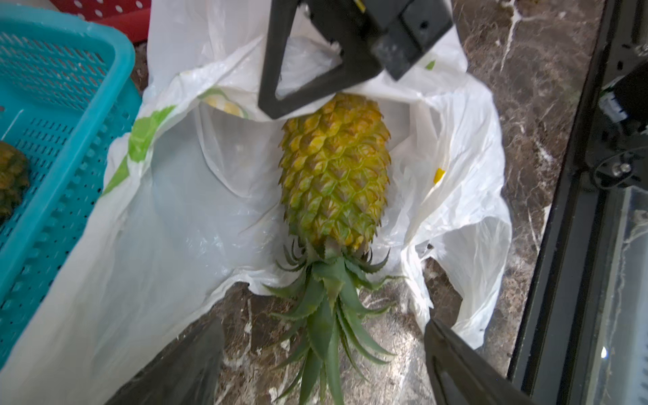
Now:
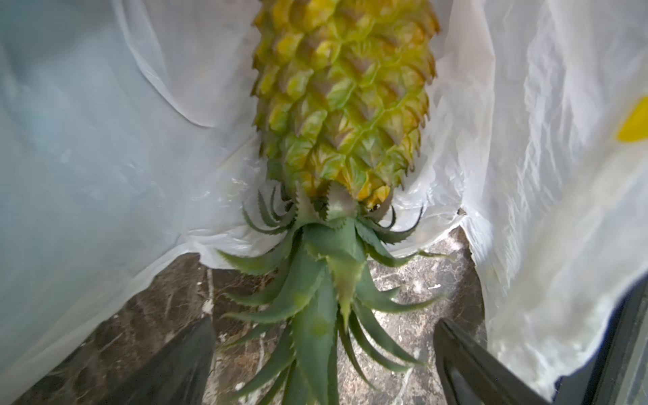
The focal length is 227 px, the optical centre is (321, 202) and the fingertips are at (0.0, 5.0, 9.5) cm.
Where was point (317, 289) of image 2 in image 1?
[321, 301]
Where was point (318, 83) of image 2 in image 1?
[316, 183]
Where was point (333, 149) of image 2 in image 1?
[326, 217]
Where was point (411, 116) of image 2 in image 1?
[372, 194]
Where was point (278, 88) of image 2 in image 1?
[295, 184]
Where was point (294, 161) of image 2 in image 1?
[305, 224]
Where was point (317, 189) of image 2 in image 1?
[319, 240]
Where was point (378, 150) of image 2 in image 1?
[353, 216]
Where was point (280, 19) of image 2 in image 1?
[295, 147]
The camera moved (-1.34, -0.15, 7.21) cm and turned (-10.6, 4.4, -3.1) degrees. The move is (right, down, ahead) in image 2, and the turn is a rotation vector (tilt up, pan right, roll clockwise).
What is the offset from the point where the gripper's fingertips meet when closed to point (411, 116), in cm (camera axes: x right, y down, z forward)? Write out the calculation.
In image 1: (372, 194)
Lens distortion: small
Corrected for the turn = (372, 194) rotated by (10.6, -4.4, 3.1) degrees = (356, 154)
Disparity in x = 356 − 411 = -55 px
Pixels from centre = 356 − 321 = 35 px
Depth = (focal length × move right − pixels from centre × move ahead) ÷ disparity = (227 × (-1.34) − 35 × 7.21) ÷ (-55) = (-304.18 − 252.35) ÷ (-55) = -556.53 ÷ (-55) = 10.1 cm
Right of the camera ≈ 4.0 cm
Down from the camera ≈ -3.6 cm
Offset = (right, down, depth) − fingertips = (4.0, -3.6, 10.1) − (0.0, 5.0, 9.5) = (4.0, -8.6, 0.6) cm
Between the fingers? no
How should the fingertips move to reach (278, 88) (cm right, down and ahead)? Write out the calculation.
In image 1: (295, 184)
Lens distortion: small, but non-square pixels can throw off triangulation
Depth by eye ≈ 9.6 cm
Right of the camera ≈ -1.8 cm
Down from the camera ≈ -4.5 cm
Offset = (right, down, depth) − fingertips = (-1.8, -4.5, 9.6) − (0.0, 5.0, 9.5) = (-1.8, -9.5, 0.1) cm
Between the fingers? no
